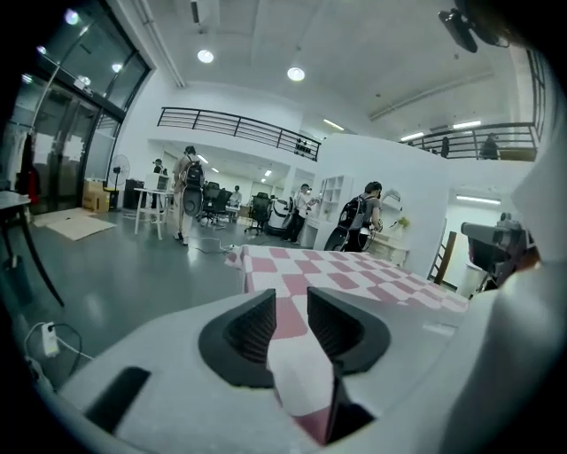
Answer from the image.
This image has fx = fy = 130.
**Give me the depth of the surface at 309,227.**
330cm

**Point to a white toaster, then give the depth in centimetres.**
I can't answer that: there isn't a white toaster in the photo.

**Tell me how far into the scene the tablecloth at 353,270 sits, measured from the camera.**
46cm

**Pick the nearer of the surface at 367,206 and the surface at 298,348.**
the surface at 298,348

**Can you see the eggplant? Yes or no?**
no

